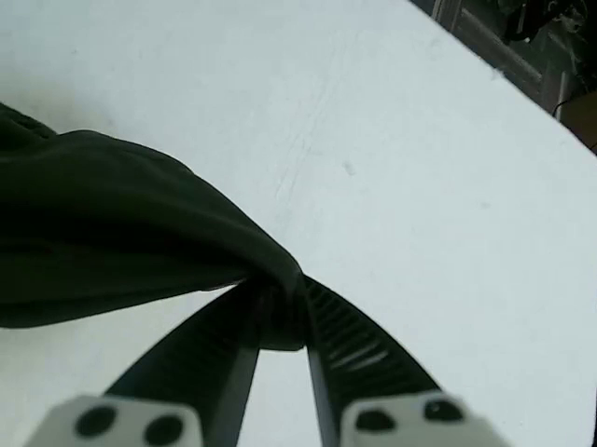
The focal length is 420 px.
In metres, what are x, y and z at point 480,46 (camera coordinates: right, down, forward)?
(0.606, -0.625, 1.483)

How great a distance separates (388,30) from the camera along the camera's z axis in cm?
36.1

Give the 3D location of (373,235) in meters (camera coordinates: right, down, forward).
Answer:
(0.050, 0.009, 0.324)

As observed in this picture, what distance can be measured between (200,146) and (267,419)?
0.588 feet

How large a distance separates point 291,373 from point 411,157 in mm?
197

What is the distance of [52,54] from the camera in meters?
0.240

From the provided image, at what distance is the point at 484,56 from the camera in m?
1.482

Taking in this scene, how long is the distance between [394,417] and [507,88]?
1.396 feet

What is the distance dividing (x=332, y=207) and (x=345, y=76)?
0.107 m

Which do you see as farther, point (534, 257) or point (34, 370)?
point (534, 257)

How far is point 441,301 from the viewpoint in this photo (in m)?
0.344

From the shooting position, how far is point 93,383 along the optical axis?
8.93 inches

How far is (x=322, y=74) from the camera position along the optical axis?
32.3cm

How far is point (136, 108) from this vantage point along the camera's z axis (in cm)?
25.7

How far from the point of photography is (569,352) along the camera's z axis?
0.405m

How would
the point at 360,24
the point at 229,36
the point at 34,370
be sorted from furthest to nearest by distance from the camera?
the point at 360,24, the point at 229,36, the point at 34,370

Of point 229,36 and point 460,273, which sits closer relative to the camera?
point 229,36

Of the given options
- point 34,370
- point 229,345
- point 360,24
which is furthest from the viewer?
point 360,24

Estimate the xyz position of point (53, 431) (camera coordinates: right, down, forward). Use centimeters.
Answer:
(-4.2, 3.5, 7.0)

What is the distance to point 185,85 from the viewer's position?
0.273 m

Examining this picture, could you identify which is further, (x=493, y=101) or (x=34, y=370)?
(x=493, y=101)

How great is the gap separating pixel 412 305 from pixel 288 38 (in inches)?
8.87

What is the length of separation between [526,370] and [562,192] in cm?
18.7
